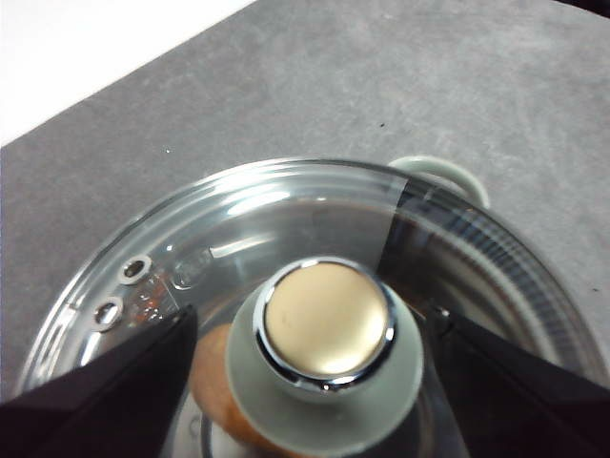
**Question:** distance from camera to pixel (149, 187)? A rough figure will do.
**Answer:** 16 in

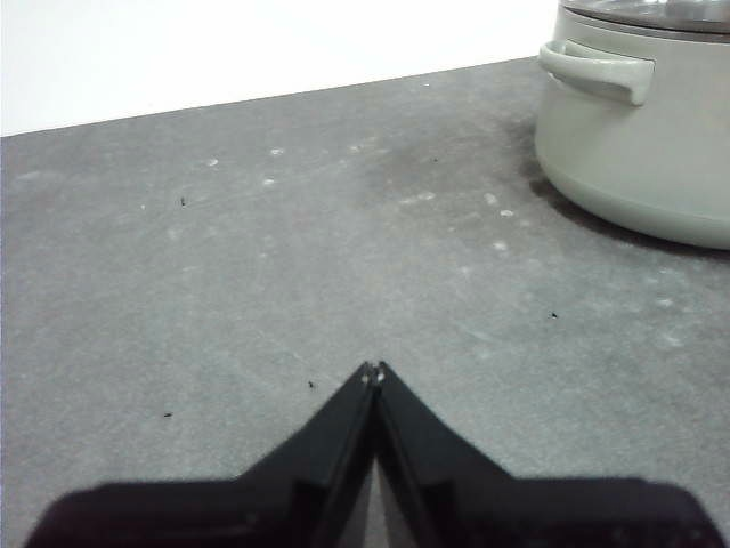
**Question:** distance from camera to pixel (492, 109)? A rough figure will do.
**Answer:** 23 in

